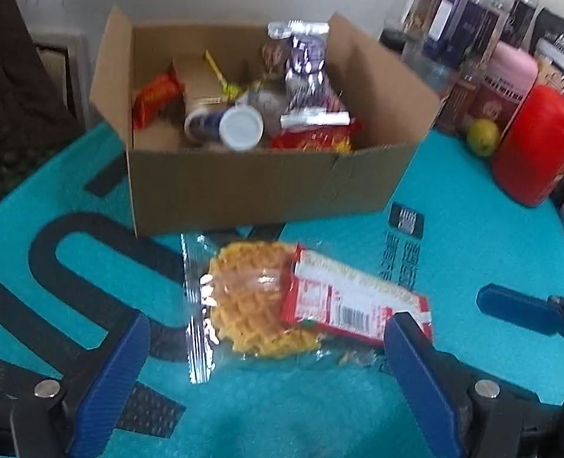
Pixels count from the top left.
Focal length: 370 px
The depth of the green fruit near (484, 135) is 45.0 cm.
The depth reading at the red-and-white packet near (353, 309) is 23.9 cm.
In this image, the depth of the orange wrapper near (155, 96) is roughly 33.3 cm.
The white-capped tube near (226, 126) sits 21.5 cm from the camera.
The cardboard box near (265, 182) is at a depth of 25.5 cm.
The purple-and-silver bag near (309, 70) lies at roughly 31.8 cm from the camera.
